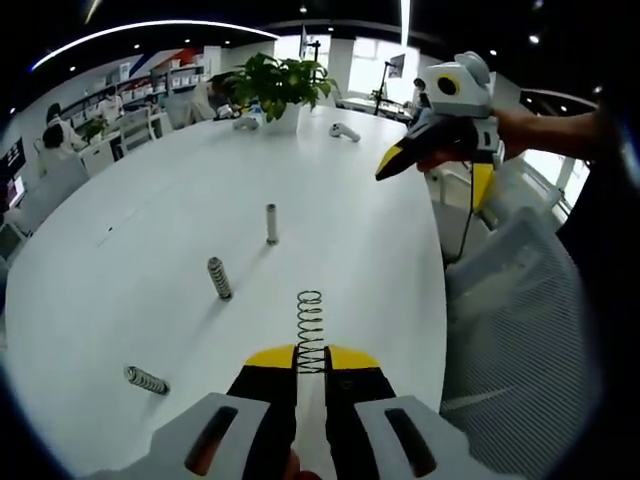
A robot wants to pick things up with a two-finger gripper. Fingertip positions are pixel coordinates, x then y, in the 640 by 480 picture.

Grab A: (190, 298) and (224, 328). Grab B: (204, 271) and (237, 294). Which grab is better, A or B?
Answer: B

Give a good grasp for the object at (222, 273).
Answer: [[204, 288], [236, 274]]

